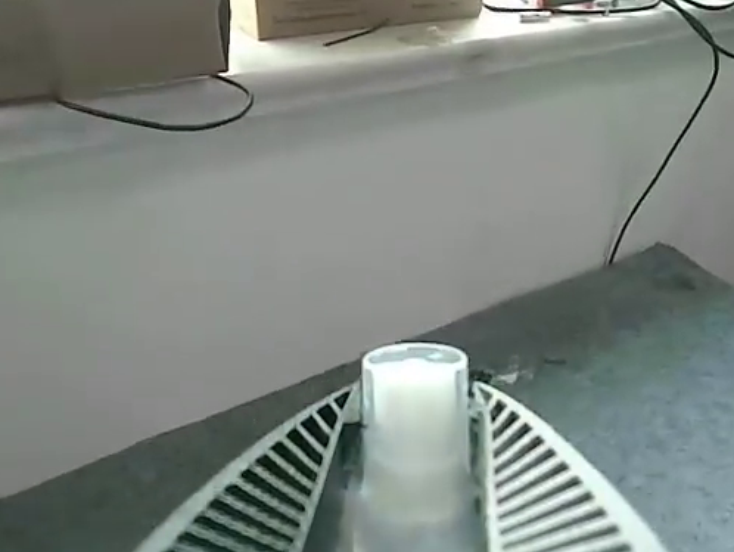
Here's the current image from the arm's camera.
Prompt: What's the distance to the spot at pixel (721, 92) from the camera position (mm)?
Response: 676 millimetres or so.

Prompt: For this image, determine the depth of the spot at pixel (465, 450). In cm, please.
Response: The spot at pixel (465, 450) sits about 11.6 centimetres away.

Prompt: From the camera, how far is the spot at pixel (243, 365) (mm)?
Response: Maybe 519 millimetres.

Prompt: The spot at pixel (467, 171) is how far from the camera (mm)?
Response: 551 millimetres.

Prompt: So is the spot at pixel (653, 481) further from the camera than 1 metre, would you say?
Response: no

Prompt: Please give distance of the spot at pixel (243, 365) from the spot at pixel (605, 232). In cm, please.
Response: About 40.2 centimetres.

